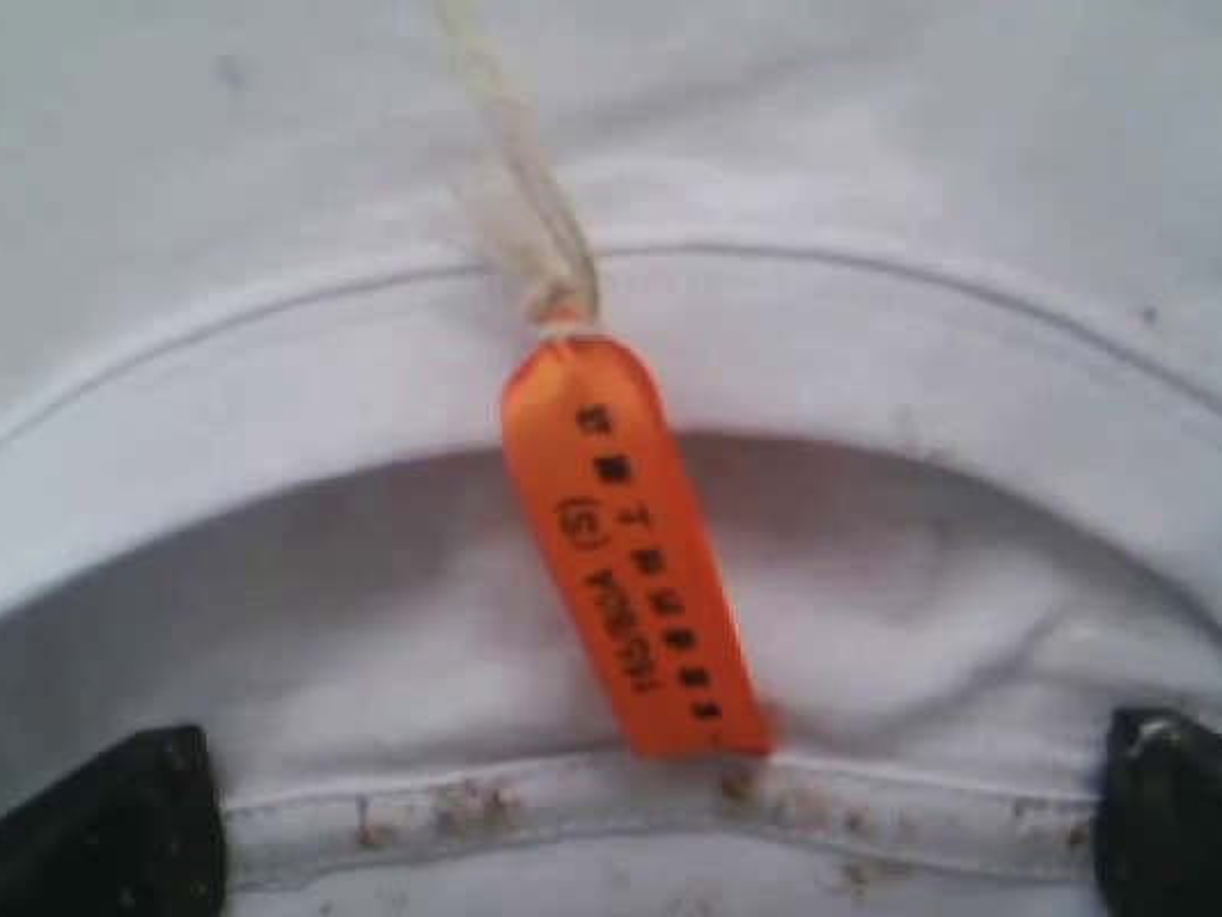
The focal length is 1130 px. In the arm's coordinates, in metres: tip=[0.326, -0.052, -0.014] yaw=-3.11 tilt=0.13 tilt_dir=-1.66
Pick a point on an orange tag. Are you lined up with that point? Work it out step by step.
Orange tag: pixel (629, 553)
Where the gripper would land: (659, 787)
Offset right in the picture ~ -0.004 m
Offset up in the picture ~ 0.030 m
Picture right, in the arm's axes = (cos(yaw), sin(yaw)) = (cos(-3.11), sin(-3.11)) = (-1.000, -0.032)
Picture up, in the arm's axes = (-sin(yaw), cos(yaw)) = (0.032, -1.000)
Move = offset right * picture right + offset up * picture up = -0.004 * (-1.000, -0.032) + 0.030 * (0.032, -1.000) = (0.005, -0.030) m
New position = tip + move = (0.326, -0.052) + (0.005, -0.030) = (0.331, -0.082) m
Length of the move = sqrt(0.005**2 + (-0.030)**2) = 0.030 m
Lined up (within 0.02 m)? 0.030 >= 0.02, so no
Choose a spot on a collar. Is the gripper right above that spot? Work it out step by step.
Collar: pixel (833, 322)
Where the gripper would land: (659, 787)
Offset right in the picture ~ 0.017 m
Offset up in the picture ~ 0.051 m
Picture right, in the arm's axes = (cos(yaw), sin(yaw)) = (cos(-3.11), sin(-3.11)) = (-1.000, -0.032)
Picture up, in the arm's axes = (-sin(yaw), cos(yaw)) = (0.032, -1.000)
Move = offset right * picture right + offset up * picture up = 0.017 * (-1.000, -0.032) + 0.051 * (0.032, -1.000) = (-0.015, -0.052) m
New position = tip + move = (0.326, -0.052) + (-0.015, -0.052) = (0.311, -0.104) m
Length of the move = sqrt((-0.015)**2 + (-0.052)**2) = 0.054 m
Lined up (within 0.02 m)? 0.054 >= 0.02, so no
